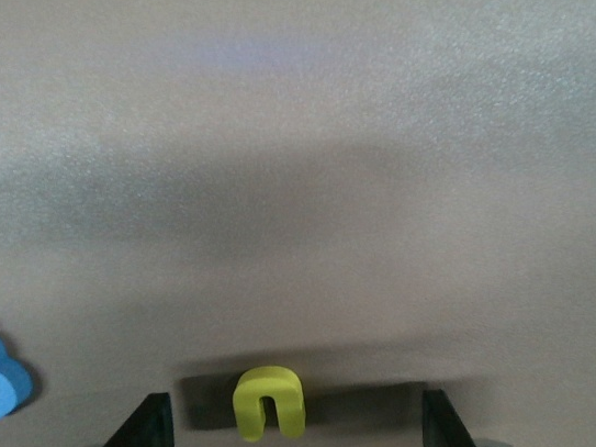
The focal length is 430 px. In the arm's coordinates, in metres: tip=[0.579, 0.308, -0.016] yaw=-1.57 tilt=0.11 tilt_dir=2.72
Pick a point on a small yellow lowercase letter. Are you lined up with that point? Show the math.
Small yellow lowercase letter: at (269, 383)
Spot straight below the gripper: (298, 396)
Offset right in the image ≈ -0.007 m
Offset up in the image ≈ 0.017 m
Image right, in the arm's axes = (cos(yaw), sin(yaw)) = (cos(-1.57), sin(-1.57)) = (0.001, -1.000)
Image up, in the arm's axes = (-sin(yaw), cos(yaw)) = (1.000, 0.001)
Move = offset right × image right + offset up × image up = -0.007 × (0.001, -1.000) + 0.017 × (1.000, 0.001) = (0.017, 0.007) m
New position = tip + move = (0.579, 0.308) + (0.017, 0.007) = (0.596, 0.315) m
Length of the move = √(0.017² + 0.007²) = 0.018 m
Lined up (within 0.02 m)? 0.018 < 0.02, so yes
